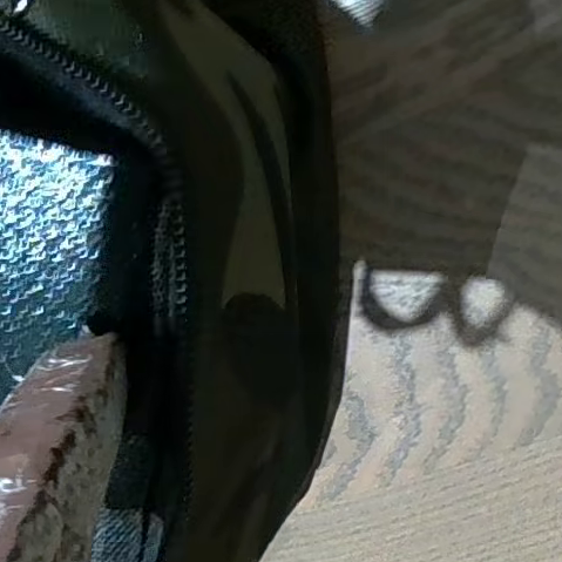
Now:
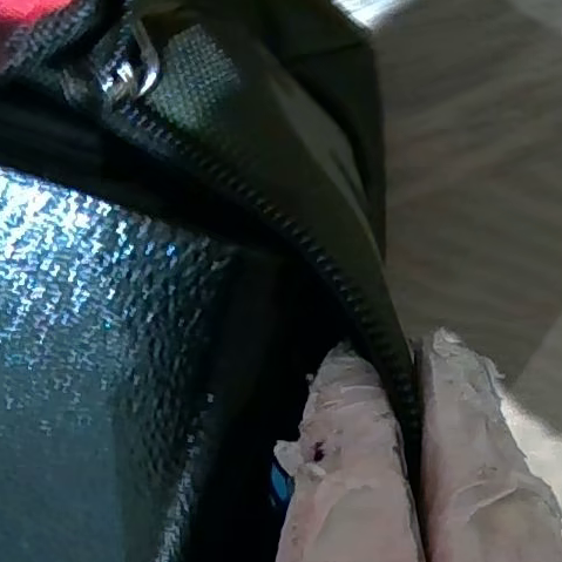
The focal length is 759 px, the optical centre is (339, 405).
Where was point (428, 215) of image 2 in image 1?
[429, 132]
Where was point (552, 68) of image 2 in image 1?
out of view
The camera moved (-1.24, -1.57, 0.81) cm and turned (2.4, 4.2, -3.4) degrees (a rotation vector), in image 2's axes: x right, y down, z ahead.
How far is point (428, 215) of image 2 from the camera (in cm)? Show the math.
Same point in image 1: (429, 132)
Lens distortion: small
Without the rotation = (429, 132) rotated by (-2.4, -4.2, 3.4) degrees = (387, 173)
Disparity in y = 173 - 215 = -42 px
Pixels from centre = 173 - 405 = -232 px
Depth = (focal length · move down - pixels from centre · move ahead) / disparity = (759 · (-1.57) - (-232) · 0.81) / (-42) = (-1191.63 - (-187.92)) / (-42) = -1003.71 / (-42) = 23.9 cm
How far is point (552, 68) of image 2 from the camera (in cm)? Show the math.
Same point in image 1: out of view, so can't triangulate
Depth ≈ 22.4 cm
